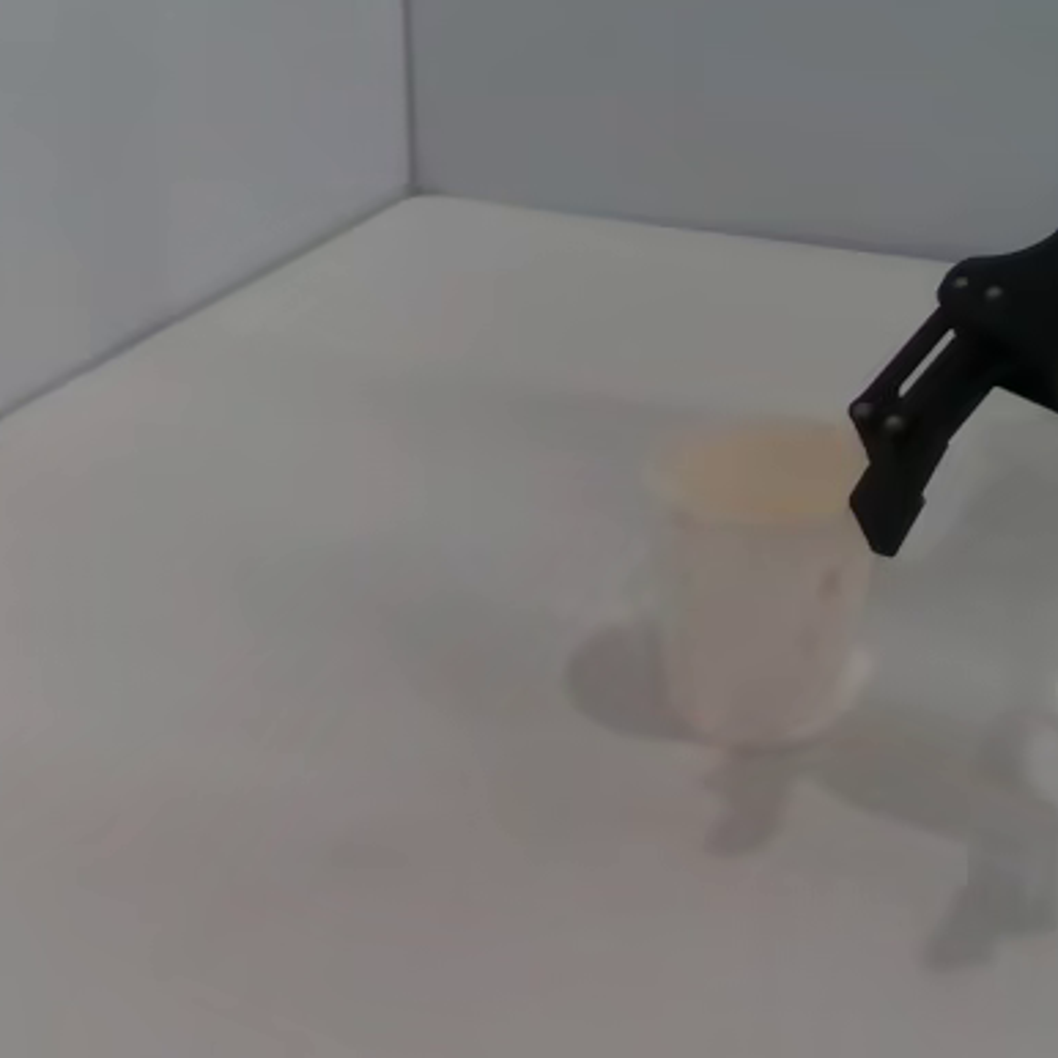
How wide is the pale white cup from the gripper's point of view?
a. 23.6 cm
b. 11.8 cm
c. 47.3 cm
d. 5.9 cm
d. 5.9 cm
Tell me the distance from the camera to the pale white cup.
a. 45.5 cm
b. 100.1 cm
c. 148.5 cm
d. 67.5 cm
a. 45.5 cm
I'm curious how long the pale white cup is.
a. 4.8 cm
b. 9.6 cm
b. 9.6 cm
